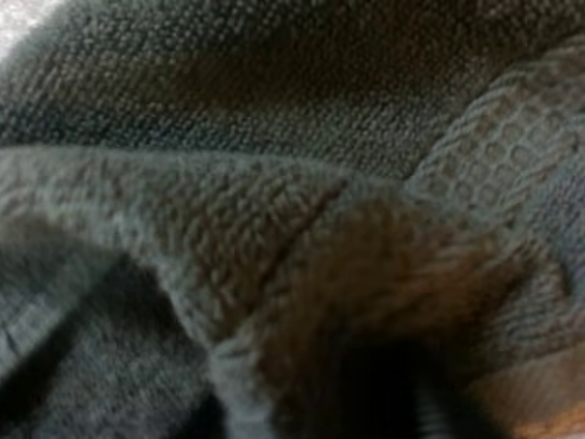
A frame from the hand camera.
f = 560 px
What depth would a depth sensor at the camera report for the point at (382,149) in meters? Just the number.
0.129
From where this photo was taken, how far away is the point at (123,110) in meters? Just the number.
0.125
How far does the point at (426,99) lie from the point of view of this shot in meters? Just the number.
0.132
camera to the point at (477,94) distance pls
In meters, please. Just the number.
0.132
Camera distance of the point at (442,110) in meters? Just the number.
0.131
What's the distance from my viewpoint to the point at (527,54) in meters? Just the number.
0.134
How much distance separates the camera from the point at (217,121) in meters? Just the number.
0.128
